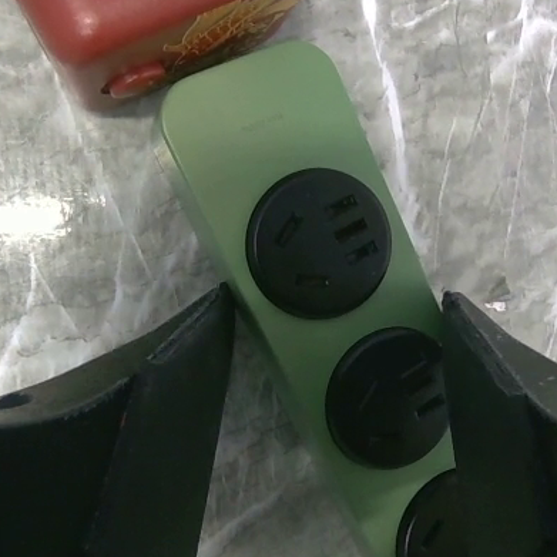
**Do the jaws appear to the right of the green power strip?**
Yes.

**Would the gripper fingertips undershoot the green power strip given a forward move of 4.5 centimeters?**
No.

